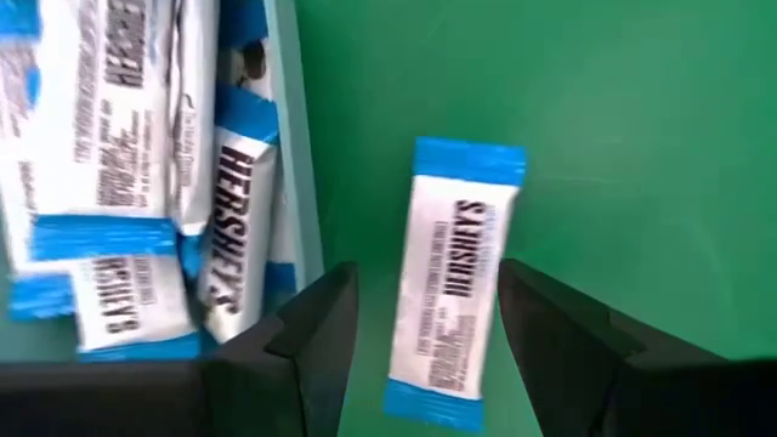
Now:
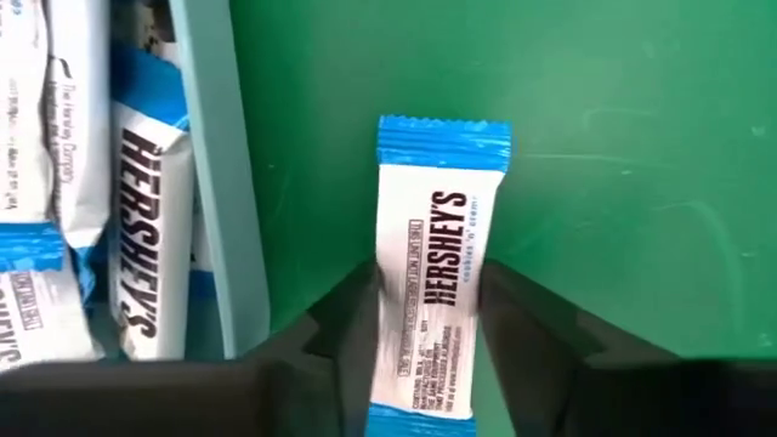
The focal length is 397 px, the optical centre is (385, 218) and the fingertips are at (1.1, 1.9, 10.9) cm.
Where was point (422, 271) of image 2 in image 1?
[443, 266]
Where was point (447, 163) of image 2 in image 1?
[471, 177]
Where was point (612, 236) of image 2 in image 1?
[612, 244]
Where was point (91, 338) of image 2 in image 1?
[188, 314]
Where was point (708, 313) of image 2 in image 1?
[698, 312]
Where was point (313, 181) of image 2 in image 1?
[361, 188]
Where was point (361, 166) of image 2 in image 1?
[401, 177]
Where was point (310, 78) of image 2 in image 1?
[363, 106]
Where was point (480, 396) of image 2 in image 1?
[490, 380]
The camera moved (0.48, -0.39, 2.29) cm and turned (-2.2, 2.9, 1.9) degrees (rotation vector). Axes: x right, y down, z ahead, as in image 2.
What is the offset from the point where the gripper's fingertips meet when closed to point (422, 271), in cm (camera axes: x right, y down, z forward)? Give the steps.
In image 1: (443, 266)
Lens distortion: small
With the camera's turn undone = (443, 266) rotated by (2.2, -2.9, -1.9) degrees = (424, 249)
Disparity in y = 249 - 271 = -22 px
Pixels from centre = 249 - 218 = 31 px
Depth = (focal length · move down - pixels from centre · move ahead) / disparity = (397 · (-0.39) - 31 · 2.29) / (-22) = (-154.83 - 70.99) / (-22) = -225.82 / (-22) = 10.3 cm
Right of the camera = (x - centre x) · depth / focal length = (422 - 385) · 10.3 / 397 = 1.0 cm
Down from the camera = (y - centre y) · depth / focal length = (271 - 218) · 10.3 / 397 = 1.4 cm
From the fingertips = (right, down, depth) - fingertips = (1.0, 1.4, 10.3) - (1.1, 1.9, 10.9) = (-0.1, -0.5, -0.6) cm
Between the fingers? yes
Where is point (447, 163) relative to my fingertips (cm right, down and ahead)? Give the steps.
In image 1: (471, 177)
Lens distortion: small
With the camera's turn undone = (471, 177) rotated by (2.2, -2.9, -1.9) degrees = (449, 160)
Disparity in y = 160 - 163 = -3 px, too small to triangulate
Depth ≈ 9.8 cm
Right of the camera = (x - centre x) · depth / focal length = (447 - 385) · 9.8 / 397 = 1.5 cm
Down from the camera = (y - centre y) · depth / focal length = (163 - 218) · 9.8 / 397 = -1.4 cm
From the fingertips = (right, down, depth) - fingertips = (1.5, -1.4, 9.8) - (1.1, 1.9, 10.9) = (0.4, -3.3, -1.1) cm
Between the fingers? no
